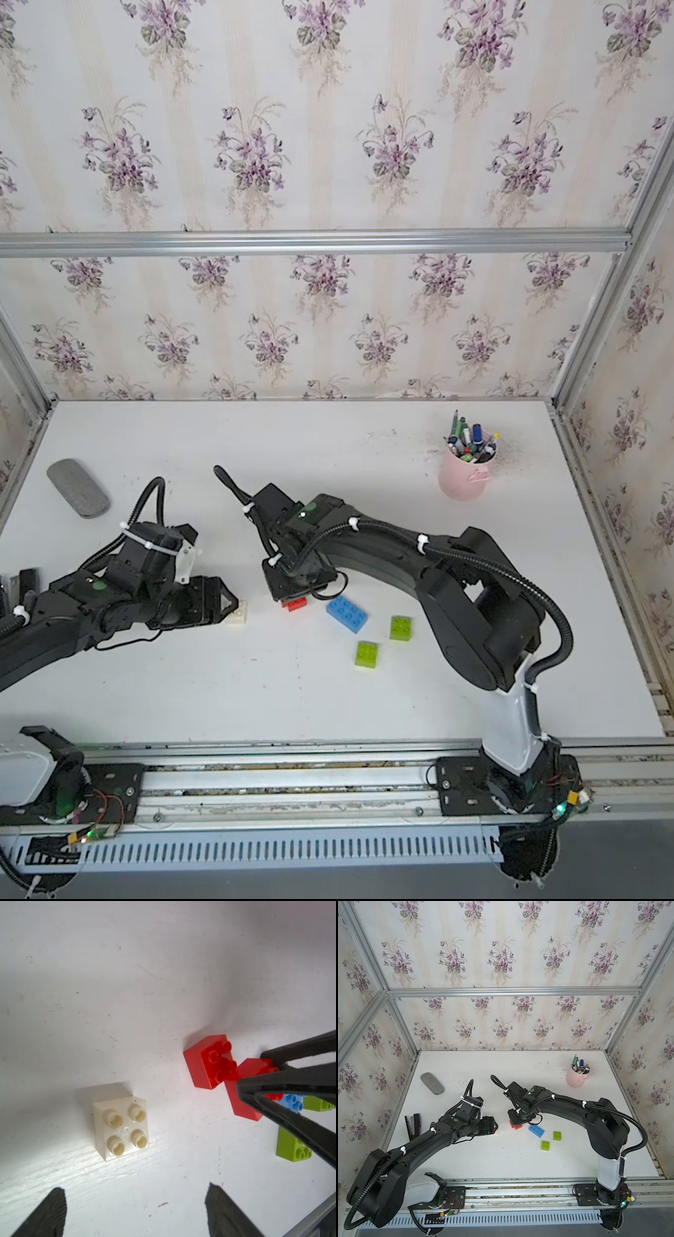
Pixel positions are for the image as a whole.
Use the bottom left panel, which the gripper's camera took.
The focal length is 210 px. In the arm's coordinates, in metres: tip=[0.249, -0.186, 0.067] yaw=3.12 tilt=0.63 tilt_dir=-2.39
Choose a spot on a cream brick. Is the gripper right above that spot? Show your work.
Cream brick: pixel (121, 1127)
Where the gripper would land: (108, 1162)
Offset right in the image ≈ 0.008 m
Offset up in the image ≈ 0.019 m
Image right, in the arm's axes = (cos(yaw), sin(yaw)) = (cos(3.12), sin(3.12)) = (-1.000, 0.022)
Image up, in the arm's axes = (-sin(yaw), cos(yaw)) = (-0.022, -1.000)
Move = offset right × image right + offset up × image up = 0.008 × (-1.000, 0.022) + 0.019 × (-0.022, -1.000) = (-0.008, -0.019) m
Goal = tip + move = (0.249, -0.186) + (-0.008, -0.019) = (0.241, -0.205) m
Length of the move = √((-0.008)² + (-0.019)²) = 0.021 m
Lined up (within 0.02 m)? 0.021 ≥ 0.02, so no
